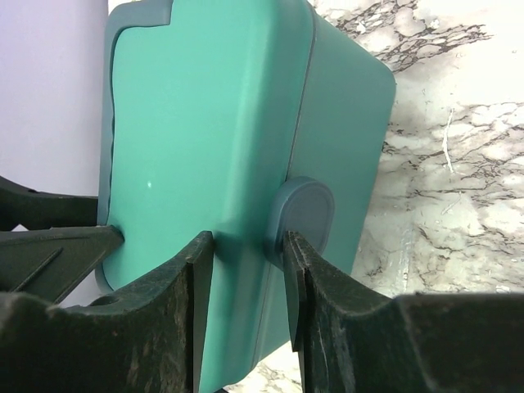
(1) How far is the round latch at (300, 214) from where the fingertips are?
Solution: 1.1 inches.
